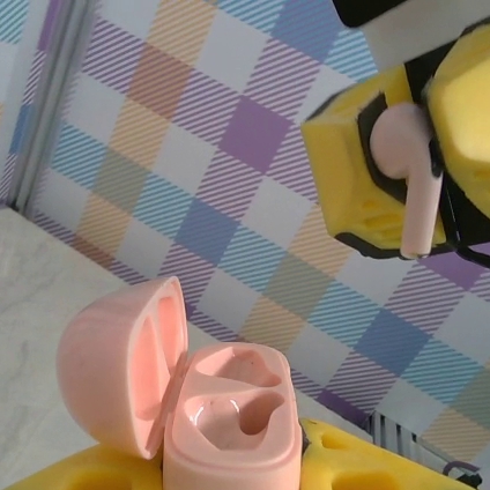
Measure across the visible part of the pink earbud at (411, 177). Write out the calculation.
Actual size ≈ 3.1 cm
Opposite edges: (390, 106), (432, 245)
Size in pixels = √((432 - 390)² + (245 - 106)²) = 145 px
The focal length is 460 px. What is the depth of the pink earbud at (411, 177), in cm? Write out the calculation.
Depth = focal length × actual size / size in pixels = 460 × 3.1 / 145 = 9.8 cm
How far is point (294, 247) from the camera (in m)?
0.727
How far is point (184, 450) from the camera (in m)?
0.060
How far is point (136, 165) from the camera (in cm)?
76.5
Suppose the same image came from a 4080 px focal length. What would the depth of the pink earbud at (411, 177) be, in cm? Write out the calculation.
Depth = focal length × actual size / size in pixels = 4080 × 3.1 / 145 = 87.2 cm
